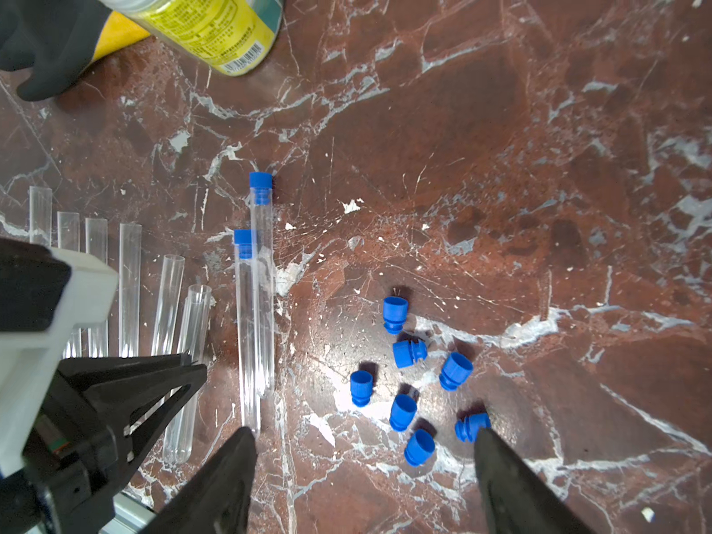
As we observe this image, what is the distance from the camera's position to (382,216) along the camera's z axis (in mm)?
200

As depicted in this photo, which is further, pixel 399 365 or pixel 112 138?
pixel 112 138

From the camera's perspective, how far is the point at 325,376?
0.23 meters

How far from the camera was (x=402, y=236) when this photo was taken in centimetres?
19.7

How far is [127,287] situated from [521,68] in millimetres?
348

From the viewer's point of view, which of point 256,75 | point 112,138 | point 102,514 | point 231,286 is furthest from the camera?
point 112,138

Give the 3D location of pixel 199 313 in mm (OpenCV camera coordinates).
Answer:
(-133, 37, 259)

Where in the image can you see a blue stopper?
[260, 182]

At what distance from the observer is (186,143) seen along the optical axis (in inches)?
9.69

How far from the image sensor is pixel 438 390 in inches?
7.84

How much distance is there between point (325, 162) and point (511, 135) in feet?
0.38

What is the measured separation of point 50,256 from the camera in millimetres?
136

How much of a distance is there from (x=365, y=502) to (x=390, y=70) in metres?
0.28

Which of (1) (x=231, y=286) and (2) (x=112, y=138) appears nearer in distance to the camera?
(1) (x=231, y=286)

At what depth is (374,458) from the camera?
0.22 m

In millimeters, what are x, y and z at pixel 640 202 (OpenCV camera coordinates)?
(150, -32, 155)

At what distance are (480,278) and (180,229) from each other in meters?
0.24

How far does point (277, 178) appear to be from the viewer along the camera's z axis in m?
0.22
